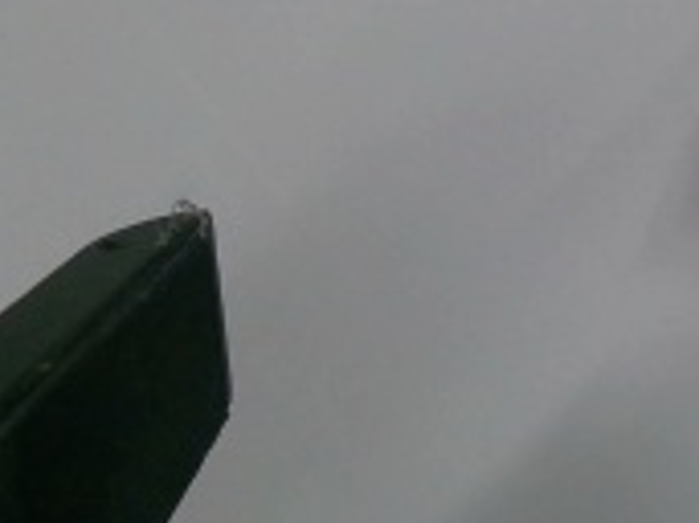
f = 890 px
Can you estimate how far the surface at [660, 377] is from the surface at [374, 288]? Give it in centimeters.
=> It's about 5.7 centimeters.
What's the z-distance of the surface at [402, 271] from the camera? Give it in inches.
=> The surface at [402, 271] sits about 6.9 inches away.
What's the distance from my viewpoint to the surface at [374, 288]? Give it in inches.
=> It's 6.9 inches away.
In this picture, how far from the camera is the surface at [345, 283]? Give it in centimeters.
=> 17.8 centimeters or so.
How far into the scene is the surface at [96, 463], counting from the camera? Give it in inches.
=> Its depth is about 3.0 inches.
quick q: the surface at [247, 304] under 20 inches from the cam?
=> Yes.
